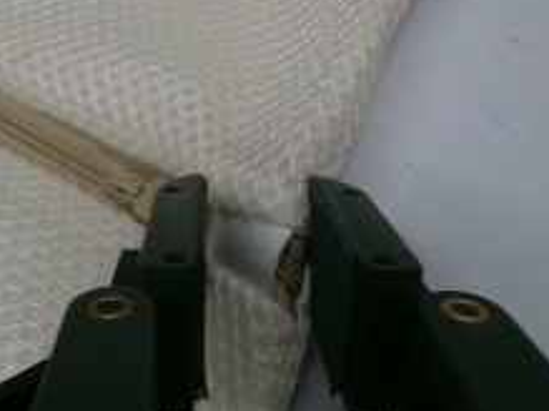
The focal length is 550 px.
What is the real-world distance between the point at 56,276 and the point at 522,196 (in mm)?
101

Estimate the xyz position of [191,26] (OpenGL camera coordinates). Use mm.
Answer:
(-21, 45, -134)

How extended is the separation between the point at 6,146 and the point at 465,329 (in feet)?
0.33

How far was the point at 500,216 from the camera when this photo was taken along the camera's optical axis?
0.13 metres

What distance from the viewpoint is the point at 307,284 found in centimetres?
9.7

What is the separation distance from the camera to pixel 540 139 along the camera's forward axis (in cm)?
13.6

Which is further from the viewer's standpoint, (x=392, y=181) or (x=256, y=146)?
(x=392, y=181)

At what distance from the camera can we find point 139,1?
139mm

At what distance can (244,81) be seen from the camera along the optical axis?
119mm

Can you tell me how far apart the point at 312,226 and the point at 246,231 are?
0.039 feet

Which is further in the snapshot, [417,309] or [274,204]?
[274,204]

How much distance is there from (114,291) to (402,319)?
0.126 feet

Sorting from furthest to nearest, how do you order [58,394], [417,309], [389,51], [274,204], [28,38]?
[389,51], [28,38], [274,204], [417,309], [58,394]

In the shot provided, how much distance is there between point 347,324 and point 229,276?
0.03 metres

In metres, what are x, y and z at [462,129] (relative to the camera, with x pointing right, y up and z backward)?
(0.044, 0.018, -0.137)

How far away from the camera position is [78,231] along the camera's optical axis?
0.10 m

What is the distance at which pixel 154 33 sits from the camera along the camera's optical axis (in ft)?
0.42

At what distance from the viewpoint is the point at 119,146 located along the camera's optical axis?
0.11 metres

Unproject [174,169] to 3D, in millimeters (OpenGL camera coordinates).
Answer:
(-20, 7, -106)

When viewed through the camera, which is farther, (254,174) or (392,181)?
(392,181)

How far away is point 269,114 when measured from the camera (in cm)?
11.1

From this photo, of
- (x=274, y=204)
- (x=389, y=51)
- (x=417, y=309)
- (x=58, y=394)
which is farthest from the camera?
(x=389, y=51)
